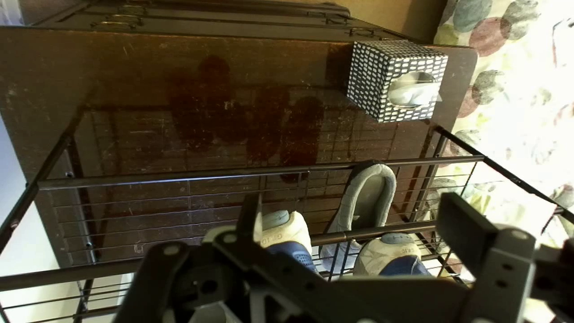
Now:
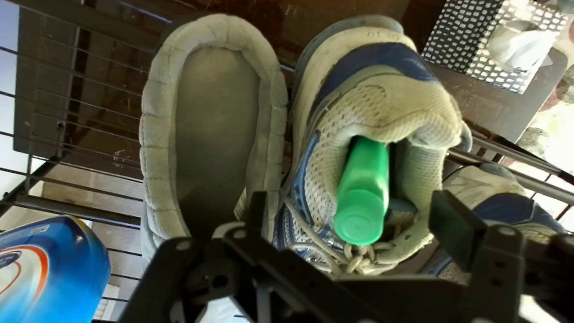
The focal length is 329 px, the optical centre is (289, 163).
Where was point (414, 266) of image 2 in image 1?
hidden
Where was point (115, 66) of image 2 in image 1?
[110, 187]
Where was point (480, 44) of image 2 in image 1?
[382, 98]
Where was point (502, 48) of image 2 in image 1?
[400, 95]
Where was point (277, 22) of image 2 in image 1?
[221, 113]
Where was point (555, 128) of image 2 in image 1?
[508, 64]
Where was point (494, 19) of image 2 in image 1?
[386, 79]
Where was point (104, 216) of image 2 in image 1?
hidden
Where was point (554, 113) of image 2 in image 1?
[503, 51]
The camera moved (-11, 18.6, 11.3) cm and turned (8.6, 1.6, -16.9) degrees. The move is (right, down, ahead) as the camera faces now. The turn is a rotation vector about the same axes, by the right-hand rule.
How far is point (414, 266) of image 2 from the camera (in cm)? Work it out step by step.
Match in image 1: hidden, so can't triangulate
Depth by eye: about 32.0 cm
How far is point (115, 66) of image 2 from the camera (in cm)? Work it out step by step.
Match in image 1: (110, 187)
Lens distortion: small
Corrected for the turn = (110, 187) rotated by (-8.6, -1.6, 16.9) degrees = (90, 181)
Parallax in y = 181 - 66 = 115 px
Pixels from centre = 181 - 163 = 18 px
Depth = (focal length * move down - pixels from centre * move ahead) / parallax = (329 * 18.6 - 18 * 11.3) / 115 = (6119.4 - 203.4) / 115 = 5916 / 115 = 51.4 cm
